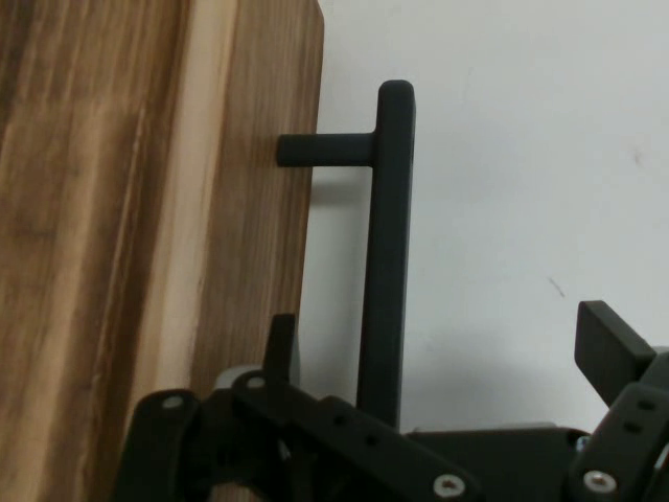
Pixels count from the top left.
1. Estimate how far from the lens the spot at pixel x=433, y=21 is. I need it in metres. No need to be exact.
Roughly 0.33 m.
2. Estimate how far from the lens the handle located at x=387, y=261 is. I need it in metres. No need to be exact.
Roughly 0.25 m.
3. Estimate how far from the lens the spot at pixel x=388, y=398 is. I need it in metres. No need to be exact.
Roughly 0.23 m.
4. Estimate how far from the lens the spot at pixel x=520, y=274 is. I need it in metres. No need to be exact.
Roughly 0.29 m.
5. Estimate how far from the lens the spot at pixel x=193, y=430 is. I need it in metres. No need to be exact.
Roughly 0.12 m.
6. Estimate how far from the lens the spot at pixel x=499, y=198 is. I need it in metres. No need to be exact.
Roughly 0.30 m.
